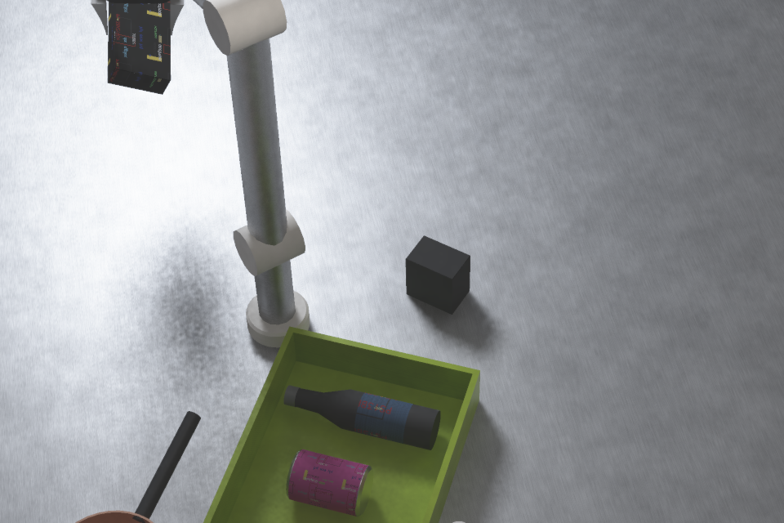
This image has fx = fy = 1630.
- How distant is the can at x=329, y=482 from the box at x=438, y=274?
1: 0.74 m
2: 0.40 m
- 2
- How distant is the bottle at x=371, y=414 from point x=356, y=117?
1: 1.11 m
2: 0.68 m
- 2
- How distant is point x=403, y=303 from point x=444, y=266?
1: 0.01 m
2: 0.02 m
3: 0.05 m
4: 0.11 m
- 4
- How distant is point x=99, y=25 from point x=171, y=2?
1: 4.09 m
2: 1.13 m
3: 0.59 m
4: 2.15 m
- 3
- How distant is point x=195, y=233 from point x=277, y=271?
1: 0.10 m
2: 0.31 m
3: 0.17 m
4: 0.05 m
- 2
- Tell me how far into the scene the bottle at x=371, y=414 sits, measured from the camera.
1: 2.39 m
2: 0.52 m
3: 5.13 m
4: 1.11 m
- 1
- Give me the depth of point x=195, y=233.
1: 1.21 m
2: 2.71 m
3: 4.05 m
4: 1.81 m
- 2
- Could you estimate how far the can at x=329, y=482 is from the camera?
1: 2.30 m
2: 4.66 m
- 1
